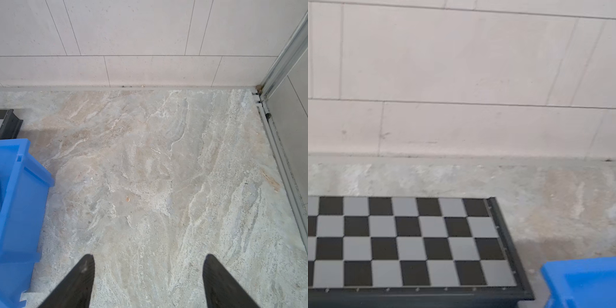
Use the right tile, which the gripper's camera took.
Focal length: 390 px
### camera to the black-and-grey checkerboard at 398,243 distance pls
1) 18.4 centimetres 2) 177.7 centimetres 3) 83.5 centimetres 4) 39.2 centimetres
4) 39.2 centimetres

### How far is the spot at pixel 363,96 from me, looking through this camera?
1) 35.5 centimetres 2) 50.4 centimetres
2) 50.4 centimetres

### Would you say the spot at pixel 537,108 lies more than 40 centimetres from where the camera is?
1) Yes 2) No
1) Yes

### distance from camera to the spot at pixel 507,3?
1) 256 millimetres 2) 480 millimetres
2) 480 millimetres

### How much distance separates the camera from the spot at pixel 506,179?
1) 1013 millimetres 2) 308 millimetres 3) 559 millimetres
3) 559 millimetres

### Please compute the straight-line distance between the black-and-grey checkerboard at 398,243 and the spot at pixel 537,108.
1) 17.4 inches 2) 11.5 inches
2) 11.5 inches

